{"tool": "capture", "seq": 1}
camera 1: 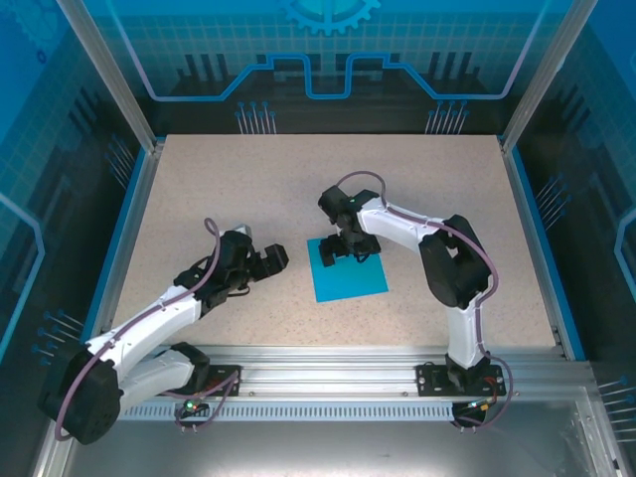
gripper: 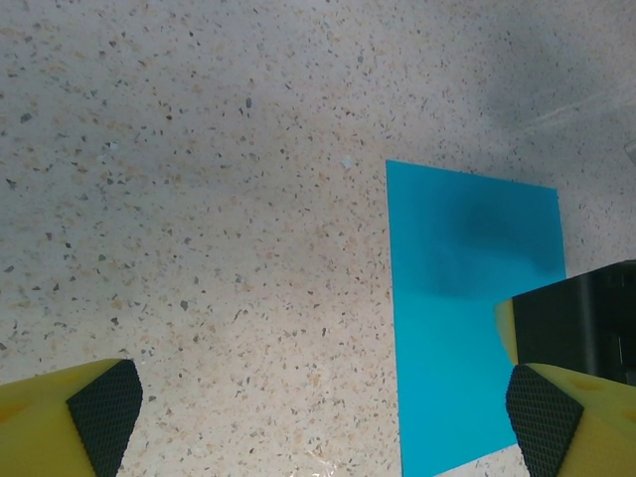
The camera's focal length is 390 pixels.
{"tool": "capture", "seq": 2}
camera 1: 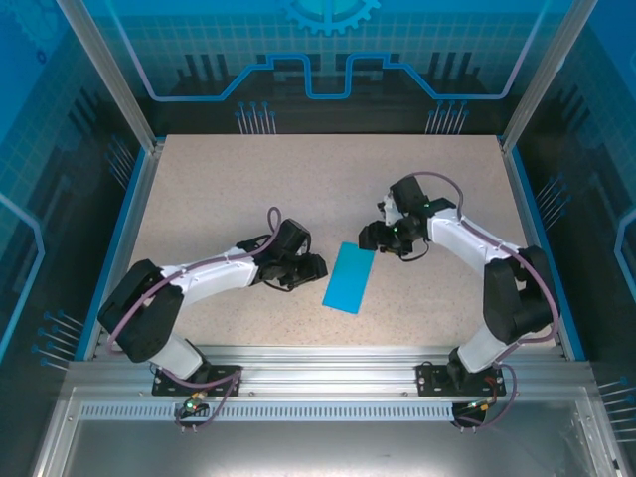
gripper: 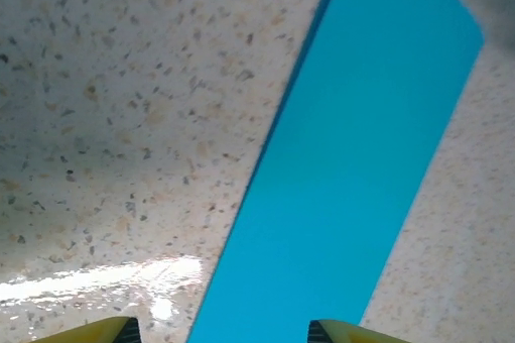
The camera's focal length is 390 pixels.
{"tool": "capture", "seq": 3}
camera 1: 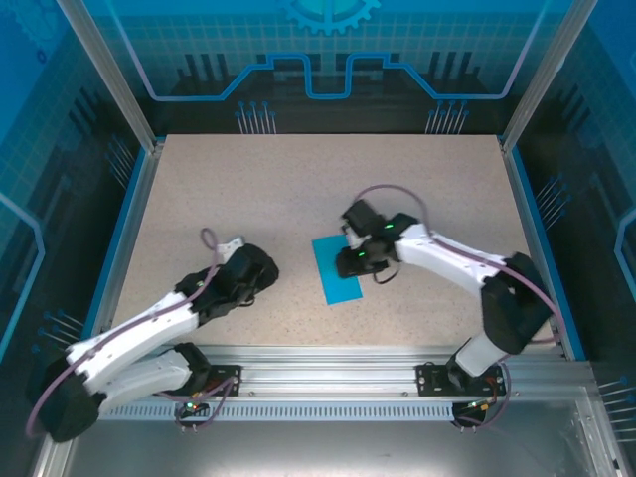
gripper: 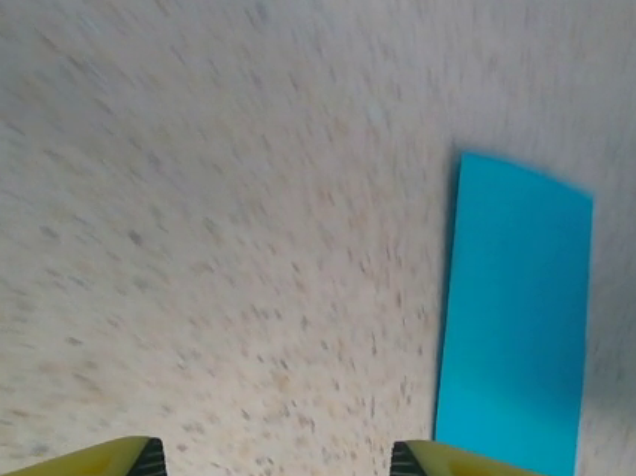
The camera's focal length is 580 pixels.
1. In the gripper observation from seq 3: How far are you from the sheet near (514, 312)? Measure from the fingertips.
Distance is 221 mm.
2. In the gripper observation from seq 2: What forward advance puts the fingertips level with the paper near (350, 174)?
Something like 95 mm.
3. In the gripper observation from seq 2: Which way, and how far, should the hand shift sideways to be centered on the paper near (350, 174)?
56 mm right to line up with the paper near (350, 174).
